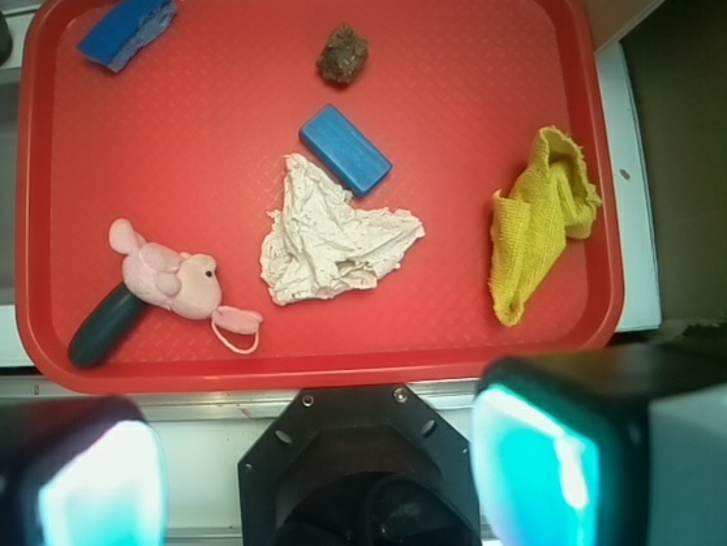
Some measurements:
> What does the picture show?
It shows a gripper's view of a red tray with several small assorted objects scattered on it.
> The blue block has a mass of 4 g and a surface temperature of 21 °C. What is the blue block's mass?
4 g
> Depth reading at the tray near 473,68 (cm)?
31.5
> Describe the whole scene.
A red tray holds a crumpled white piece of material, a yellow cloth, a blue block, a torn-looking blue piece, a brown lump, a pink plush toy and a dark rounded object. Black gripper parts with glowing cyan areas show at the bottom of the view. Pale surfaces surround the tray.
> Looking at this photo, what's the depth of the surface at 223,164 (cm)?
28.9
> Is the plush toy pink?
Yes, the plush toy is pink.
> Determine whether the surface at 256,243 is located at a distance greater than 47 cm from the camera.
no
